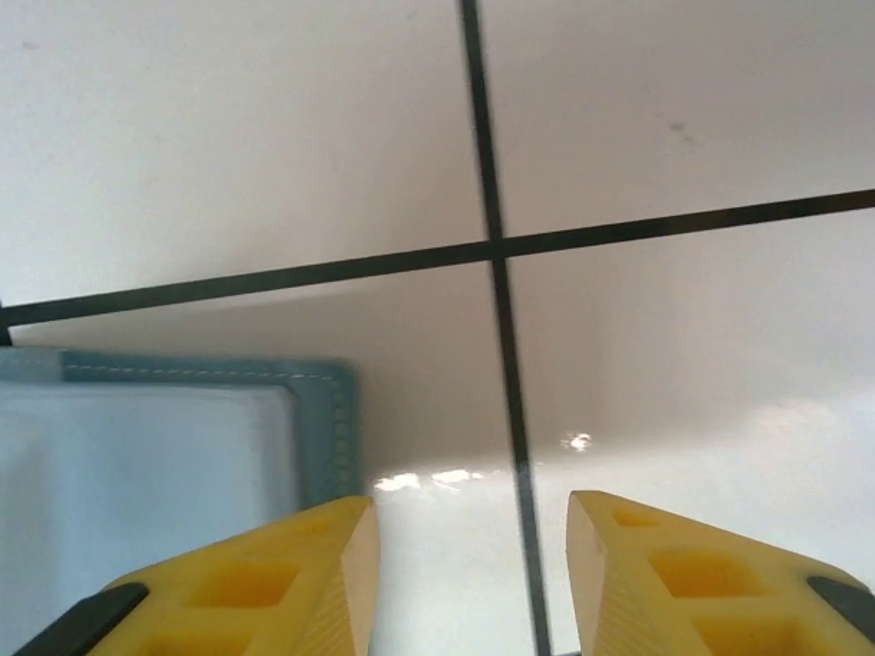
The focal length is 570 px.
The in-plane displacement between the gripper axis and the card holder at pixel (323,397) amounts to 3.0 cm left and 0.4 cm up.
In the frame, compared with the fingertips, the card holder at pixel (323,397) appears higher.
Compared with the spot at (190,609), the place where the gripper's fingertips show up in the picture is higher.
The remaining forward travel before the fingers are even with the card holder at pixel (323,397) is 3.0 cm.
